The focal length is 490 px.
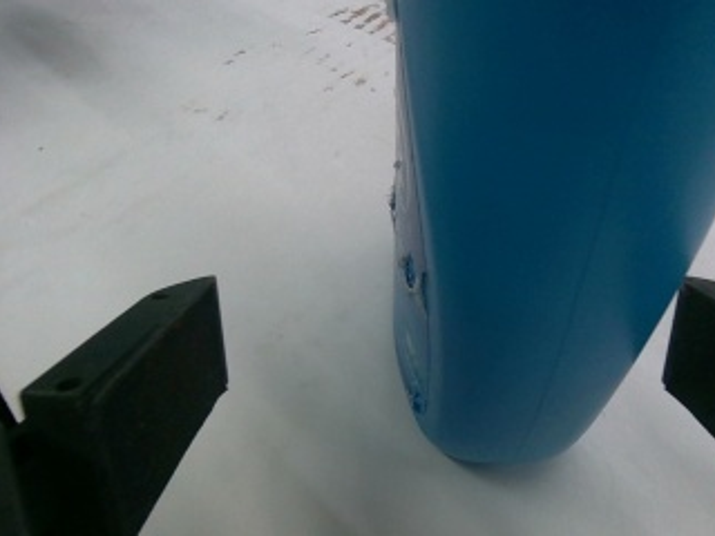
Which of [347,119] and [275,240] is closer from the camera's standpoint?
[275,240]

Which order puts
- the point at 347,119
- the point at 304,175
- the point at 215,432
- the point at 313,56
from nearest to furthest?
the point at 215,432, the point at 304,175, the point at 347,119, the point at 313,56

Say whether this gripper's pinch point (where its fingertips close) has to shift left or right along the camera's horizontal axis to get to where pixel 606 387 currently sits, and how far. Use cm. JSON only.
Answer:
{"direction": "right", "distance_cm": 2.8}

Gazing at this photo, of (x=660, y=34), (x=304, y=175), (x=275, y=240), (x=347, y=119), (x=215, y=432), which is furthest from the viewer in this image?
(x=347, y=119)

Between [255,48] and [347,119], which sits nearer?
[347,119]

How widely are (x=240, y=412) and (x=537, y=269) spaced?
101 millimetres

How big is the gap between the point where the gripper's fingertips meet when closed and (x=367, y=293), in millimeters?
49

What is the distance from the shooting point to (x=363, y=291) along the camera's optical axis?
0.520 ft

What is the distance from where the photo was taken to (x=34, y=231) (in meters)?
0.192

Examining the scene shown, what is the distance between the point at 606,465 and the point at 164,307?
0.355 ft

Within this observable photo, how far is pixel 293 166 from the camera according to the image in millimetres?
203

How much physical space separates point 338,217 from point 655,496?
12.9cm

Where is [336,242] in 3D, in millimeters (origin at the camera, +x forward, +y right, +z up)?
(173, -7, 9)

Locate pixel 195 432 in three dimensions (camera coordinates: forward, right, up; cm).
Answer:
(8.3, -2.7, -2.7)

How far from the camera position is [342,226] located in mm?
178

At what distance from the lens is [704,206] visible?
5.8cm

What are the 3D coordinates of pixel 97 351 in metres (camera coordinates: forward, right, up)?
(0.070, -0.036, -0.012)

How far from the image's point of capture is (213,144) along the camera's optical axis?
0.217 meters

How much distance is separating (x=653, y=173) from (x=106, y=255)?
17.7 cm

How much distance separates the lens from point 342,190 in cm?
19.0

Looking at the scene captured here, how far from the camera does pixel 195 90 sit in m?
0.248

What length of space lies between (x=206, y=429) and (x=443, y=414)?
0.069 meters

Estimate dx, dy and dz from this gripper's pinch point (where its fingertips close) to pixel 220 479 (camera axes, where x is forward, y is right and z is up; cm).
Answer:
(1.5, -5.3, -4.7)

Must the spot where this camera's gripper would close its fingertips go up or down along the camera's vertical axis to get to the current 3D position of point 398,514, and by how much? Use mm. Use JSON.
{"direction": "down", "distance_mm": 53}

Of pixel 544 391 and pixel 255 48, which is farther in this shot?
pixel 255 48

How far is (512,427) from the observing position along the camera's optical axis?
0.094m

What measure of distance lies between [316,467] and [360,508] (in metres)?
0.015
